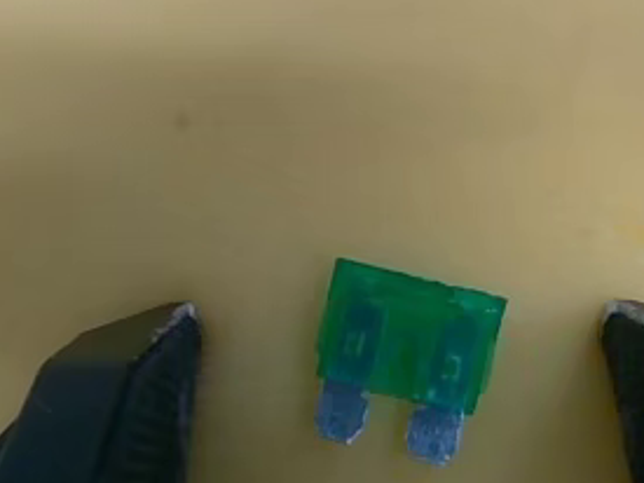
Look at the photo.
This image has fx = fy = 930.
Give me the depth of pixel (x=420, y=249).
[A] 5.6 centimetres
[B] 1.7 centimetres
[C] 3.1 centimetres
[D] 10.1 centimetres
[D] 10.1 centimetres
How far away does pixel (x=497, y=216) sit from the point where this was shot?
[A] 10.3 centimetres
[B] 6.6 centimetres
[A] 10.3 centimetres
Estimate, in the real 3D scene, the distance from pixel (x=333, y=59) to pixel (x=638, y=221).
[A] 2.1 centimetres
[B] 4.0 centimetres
[B] 4.0 centimetres
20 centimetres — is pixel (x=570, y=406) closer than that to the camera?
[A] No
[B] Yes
[B] Yes
